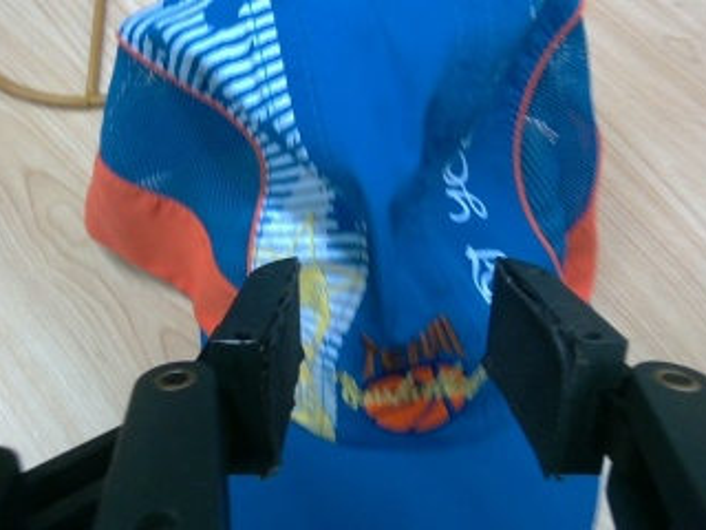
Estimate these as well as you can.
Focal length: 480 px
- What depth does the camera see point (621,43) at (centimetres)?
- 24.0 centimeters
- In this photo, does point (685,383) lie less than 5.1 centimeters from the point the shot was taken from?
- no
- What's the as-the-crow-flies distance from point (31,51) to point (627,135) (centimetres)?
- 28.8 centimeters
- Which is at less depth: point (89,491) or point (31,51)?
- point (89,491)
- What's the distance from my viewpoint to point (585,259) (centimetres)?
- 20.4 centimeters
